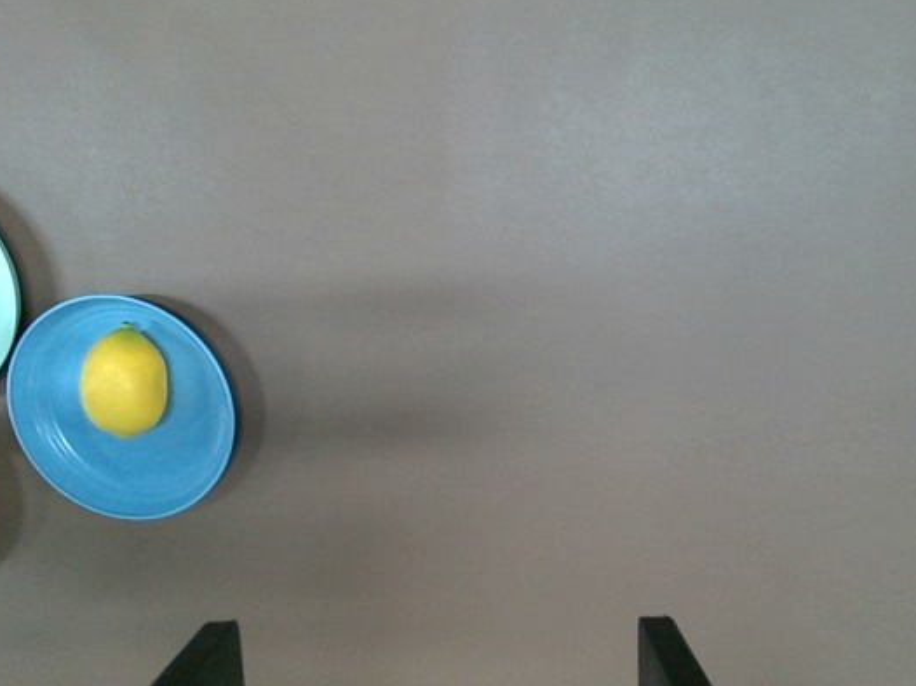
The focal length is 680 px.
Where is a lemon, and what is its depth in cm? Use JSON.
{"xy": [124, 378], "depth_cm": 52.4}
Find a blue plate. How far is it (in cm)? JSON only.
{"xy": [155, 474], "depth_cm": 59.2}
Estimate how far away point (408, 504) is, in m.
0.60
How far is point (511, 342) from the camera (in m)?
0.56
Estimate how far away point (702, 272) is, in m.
0.53
